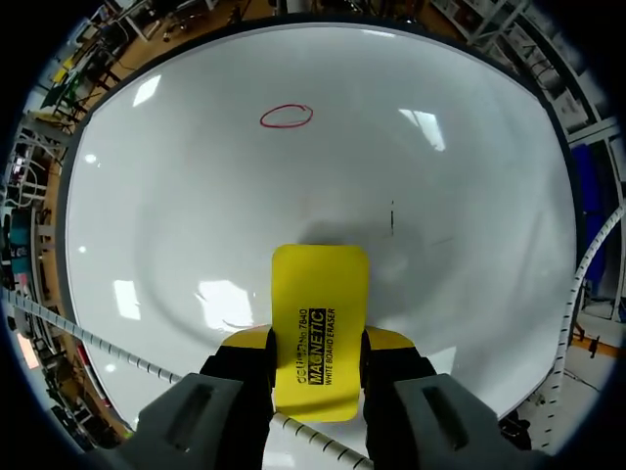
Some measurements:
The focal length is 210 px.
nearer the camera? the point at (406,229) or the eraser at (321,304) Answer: the eraser at (321,304)
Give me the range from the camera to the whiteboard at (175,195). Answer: 13.5 cm
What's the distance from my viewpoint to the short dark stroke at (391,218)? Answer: 13.6 cm
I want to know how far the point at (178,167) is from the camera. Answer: 13.5 cm
